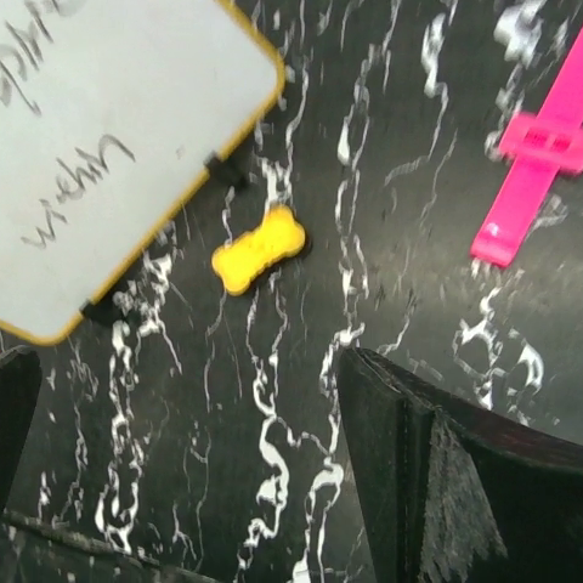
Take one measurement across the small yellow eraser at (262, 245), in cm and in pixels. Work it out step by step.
Actual span ≈ 6.9 cm
Endpoints: (219, 277), (295, 222)
Span in pixels = √((295 - 219)² + (277 - 222)²) = 94 px
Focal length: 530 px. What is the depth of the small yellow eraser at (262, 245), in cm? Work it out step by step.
Distance from the camera = focal length × actual span / span in pixels = 530 × 6.9 / 94 = 38.9 cm
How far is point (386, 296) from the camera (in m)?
0.363
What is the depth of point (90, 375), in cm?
46.3
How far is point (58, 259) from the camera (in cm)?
40.8
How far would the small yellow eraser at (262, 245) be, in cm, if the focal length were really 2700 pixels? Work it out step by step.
Distance from the camera = focal length × actual span / span in pixels = 2700 × 6.9 / 94 = 198.2 cm
